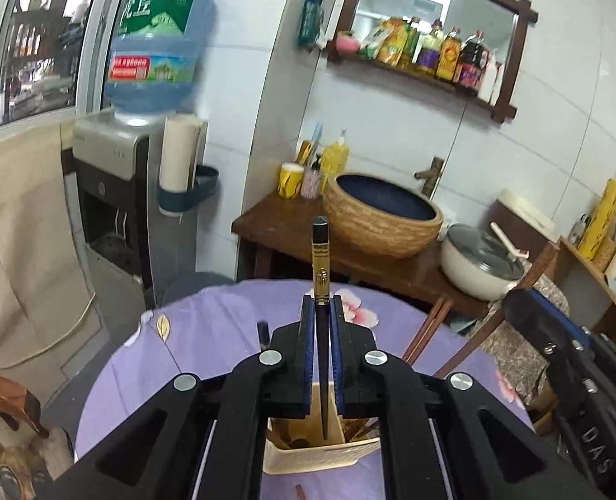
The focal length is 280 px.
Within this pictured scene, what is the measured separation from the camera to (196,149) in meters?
0.571

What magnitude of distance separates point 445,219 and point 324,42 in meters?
0.805

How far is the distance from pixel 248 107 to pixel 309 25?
1.017 ft

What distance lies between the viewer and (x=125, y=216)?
632mm

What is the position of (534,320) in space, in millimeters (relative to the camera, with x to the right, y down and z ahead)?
(106, 36, 96)

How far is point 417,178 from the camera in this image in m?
0.875

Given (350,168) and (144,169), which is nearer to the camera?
(144,169)

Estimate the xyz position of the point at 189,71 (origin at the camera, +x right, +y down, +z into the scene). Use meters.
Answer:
(-0.316, -0.454, 0.563)

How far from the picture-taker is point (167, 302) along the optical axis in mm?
806

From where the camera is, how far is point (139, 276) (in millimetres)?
697

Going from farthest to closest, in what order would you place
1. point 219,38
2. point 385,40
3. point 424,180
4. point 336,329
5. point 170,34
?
point 424,180 > point 385,40 > point 219,38 > point 170,34 > point 336,329

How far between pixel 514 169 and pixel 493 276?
57.7 centimetres

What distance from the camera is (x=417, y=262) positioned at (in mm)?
807

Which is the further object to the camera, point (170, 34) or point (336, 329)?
point (170, 34)

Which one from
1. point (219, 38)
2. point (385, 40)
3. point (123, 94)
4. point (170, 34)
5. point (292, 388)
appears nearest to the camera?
point (292, 388)

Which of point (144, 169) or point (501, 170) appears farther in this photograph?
point (501, 170)

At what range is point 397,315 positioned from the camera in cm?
58.4

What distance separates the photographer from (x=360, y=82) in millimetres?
893

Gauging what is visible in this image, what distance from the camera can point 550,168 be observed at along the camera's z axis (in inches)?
31.22

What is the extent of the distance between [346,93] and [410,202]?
1.569ft

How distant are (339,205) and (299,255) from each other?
0.172m

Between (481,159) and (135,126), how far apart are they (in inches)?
45.62

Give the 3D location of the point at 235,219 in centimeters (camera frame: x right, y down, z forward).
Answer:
(-21.1, -8.6, 78.7)
